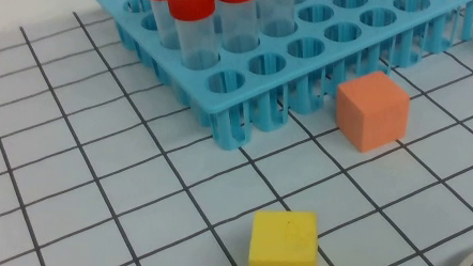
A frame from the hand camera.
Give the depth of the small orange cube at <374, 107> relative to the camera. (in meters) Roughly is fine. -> 0.41 m.
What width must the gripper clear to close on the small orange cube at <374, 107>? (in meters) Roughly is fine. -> 0.05 m.
